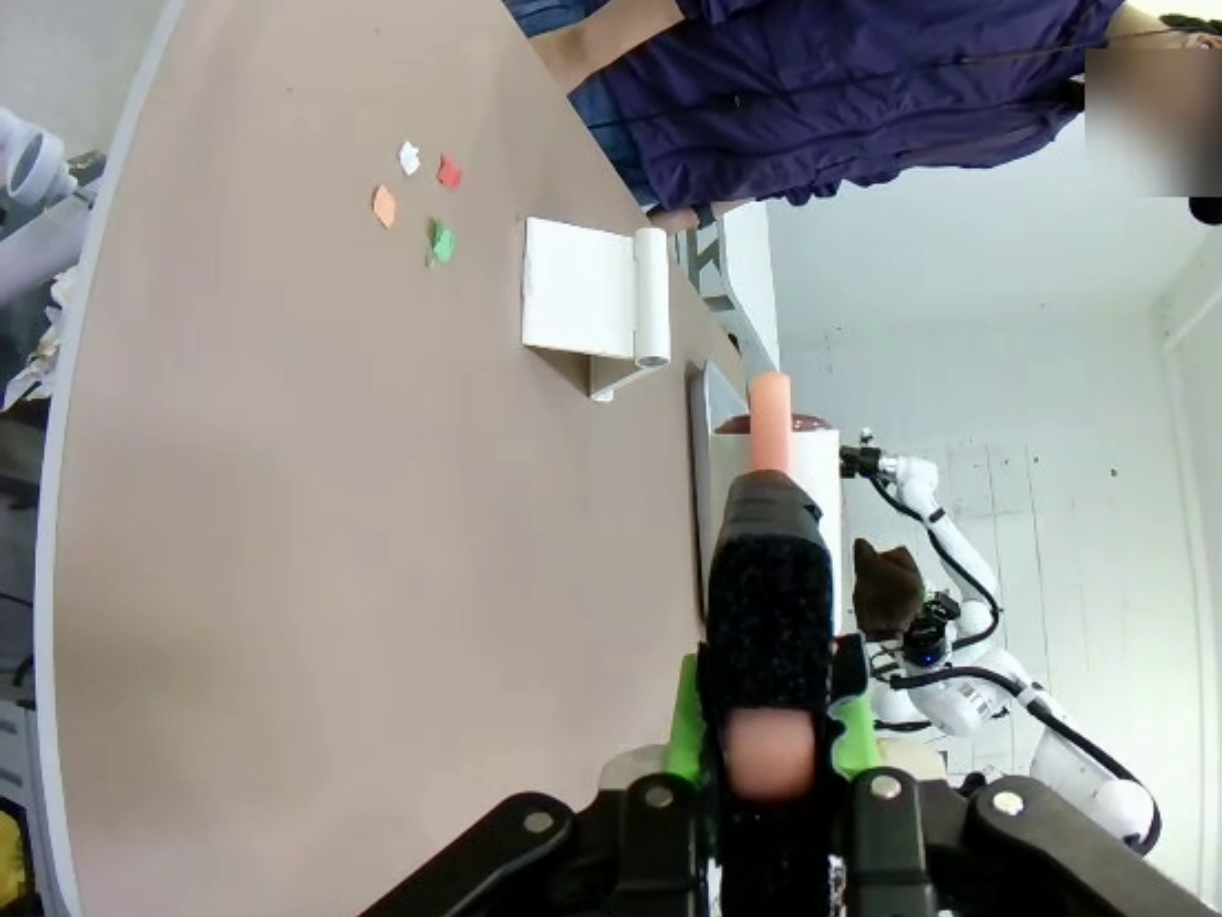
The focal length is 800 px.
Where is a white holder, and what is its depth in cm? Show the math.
Pixel: (592, 286)
Edge pixels: (523, 310), (667, 310)
Span in the image = 667 - 523 = 144 px
Physical span ~ 10.8 cm
Depth = focal length * physical span / span in the image = 800 * 10.8 / 144 = 60.0 cm
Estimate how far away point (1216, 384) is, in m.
3.182
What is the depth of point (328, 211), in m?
0.348
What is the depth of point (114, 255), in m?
0.222
